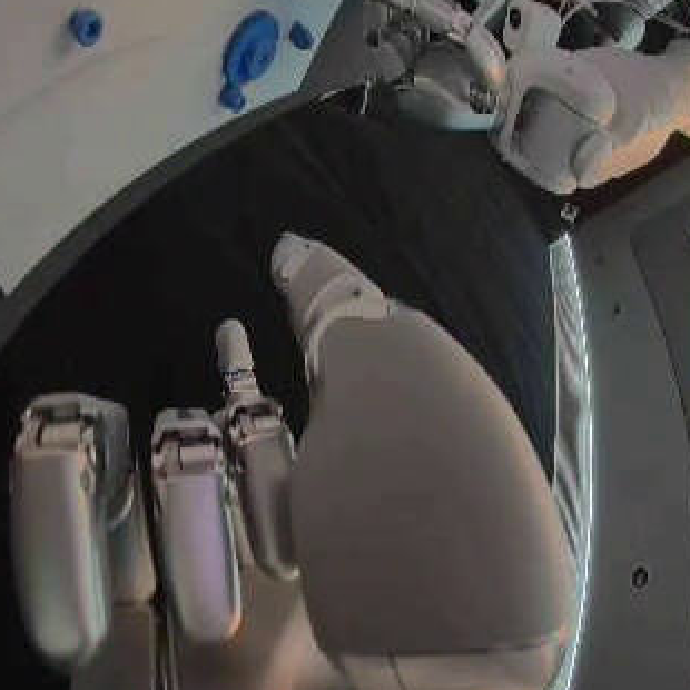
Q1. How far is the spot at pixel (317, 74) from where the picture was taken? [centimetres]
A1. ~38 cm

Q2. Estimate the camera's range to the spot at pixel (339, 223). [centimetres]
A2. ~90 cm

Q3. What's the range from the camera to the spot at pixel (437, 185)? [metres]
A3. ~1.37 m

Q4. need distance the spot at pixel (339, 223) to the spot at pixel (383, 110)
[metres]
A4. ~0.73 m

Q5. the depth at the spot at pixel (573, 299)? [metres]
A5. ~1.88 m

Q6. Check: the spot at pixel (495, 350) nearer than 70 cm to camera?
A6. no

